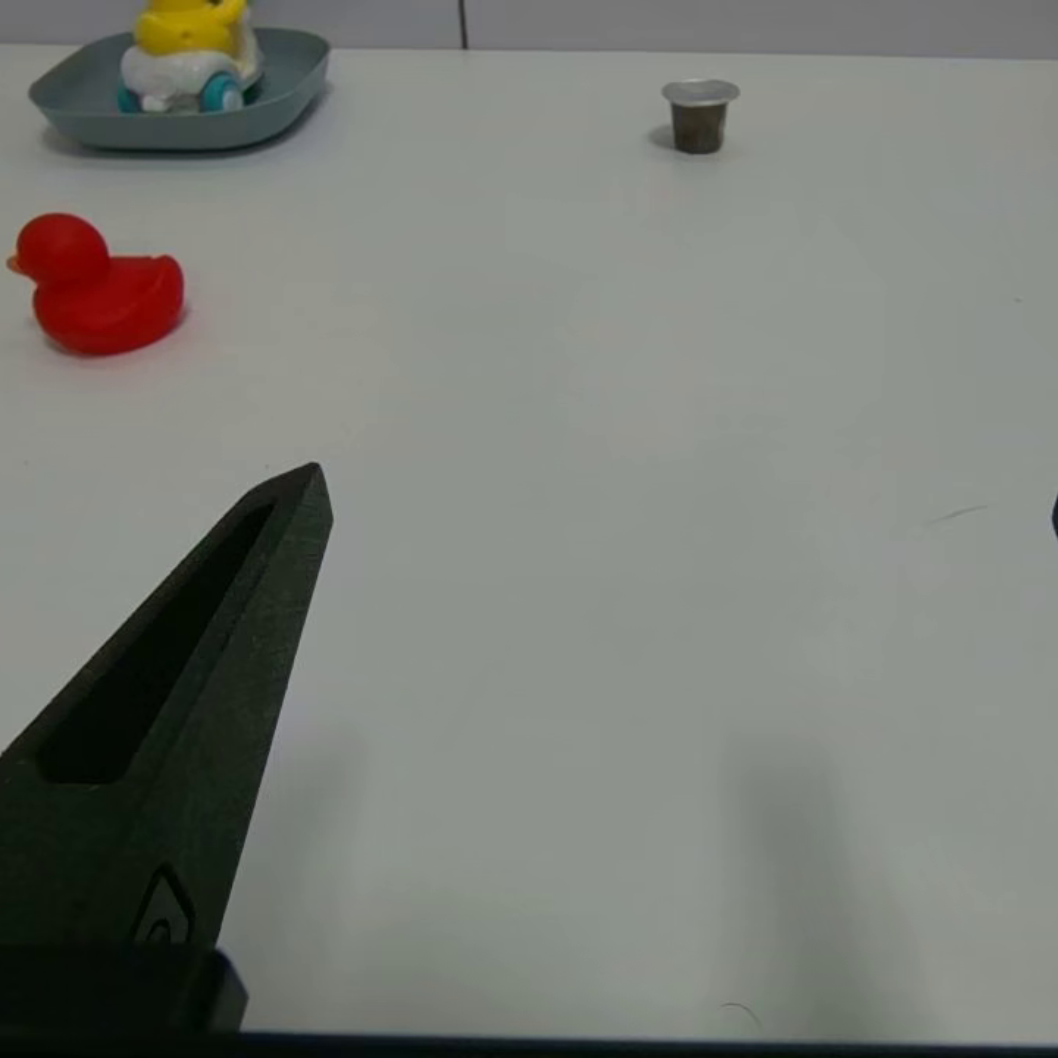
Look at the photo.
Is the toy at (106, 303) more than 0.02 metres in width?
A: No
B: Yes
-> B
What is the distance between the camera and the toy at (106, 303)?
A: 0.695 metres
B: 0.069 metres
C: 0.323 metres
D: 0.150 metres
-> C
